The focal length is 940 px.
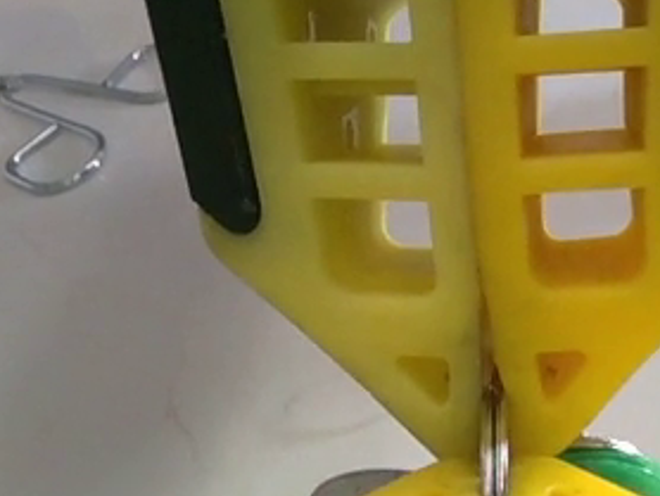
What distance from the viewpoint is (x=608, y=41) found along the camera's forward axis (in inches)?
2.72

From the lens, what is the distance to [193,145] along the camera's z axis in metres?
0.08

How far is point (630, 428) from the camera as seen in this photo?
266 mm

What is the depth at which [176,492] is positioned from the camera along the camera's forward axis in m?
0.30

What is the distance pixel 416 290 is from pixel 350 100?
18 mm

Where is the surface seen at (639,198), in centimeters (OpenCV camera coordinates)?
(2.6, -0.4, 7.6)

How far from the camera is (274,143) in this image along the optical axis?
0.261ft

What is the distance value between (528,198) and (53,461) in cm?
27.1

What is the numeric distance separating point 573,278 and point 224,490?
0.23 metres

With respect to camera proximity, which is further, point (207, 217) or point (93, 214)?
point (93, 214)

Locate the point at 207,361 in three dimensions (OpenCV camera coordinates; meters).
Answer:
(-0.040, 0.038, 0.331)

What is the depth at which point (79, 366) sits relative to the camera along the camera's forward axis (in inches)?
13.60

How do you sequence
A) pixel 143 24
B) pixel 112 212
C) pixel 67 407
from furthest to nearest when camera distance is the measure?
pixel 143 24
pixel 112 212
pixel 67 407

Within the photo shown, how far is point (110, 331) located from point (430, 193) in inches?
11.40

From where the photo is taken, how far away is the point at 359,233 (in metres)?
0.09

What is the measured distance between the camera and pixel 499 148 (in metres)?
0.07

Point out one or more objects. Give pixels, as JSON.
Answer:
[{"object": "keyring", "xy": [495, 440]}]

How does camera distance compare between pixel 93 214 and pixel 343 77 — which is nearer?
pixel 343 77
